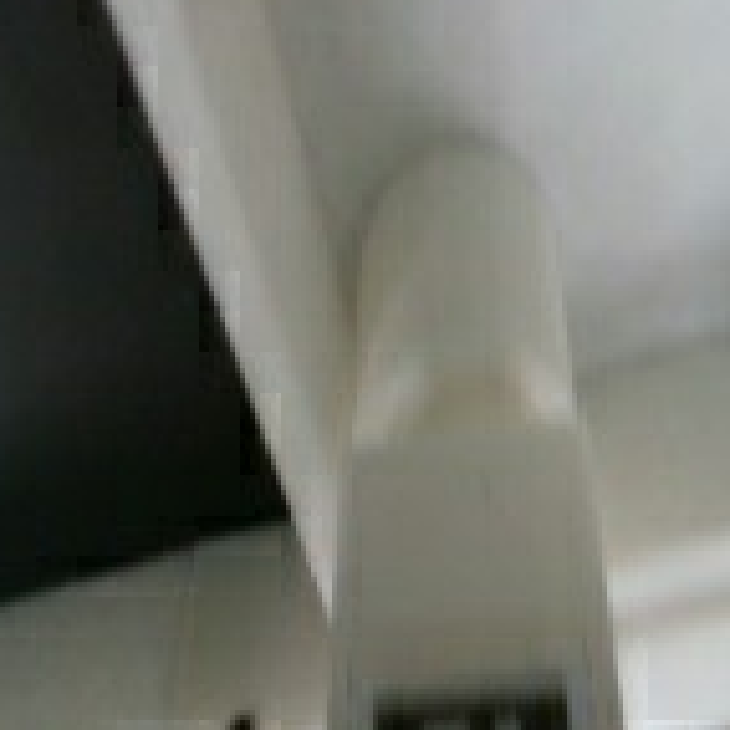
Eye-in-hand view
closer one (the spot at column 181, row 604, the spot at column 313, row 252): spot at column 313, row 252
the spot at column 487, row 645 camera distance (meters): 0.088
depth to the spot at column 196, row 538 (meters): 0.169
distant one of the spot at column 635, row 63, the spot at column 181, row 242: spot at column 181, row 242
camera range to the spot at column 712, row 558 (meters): 0.123
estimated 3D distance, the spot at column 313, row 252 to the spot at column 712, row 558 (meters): 0.068
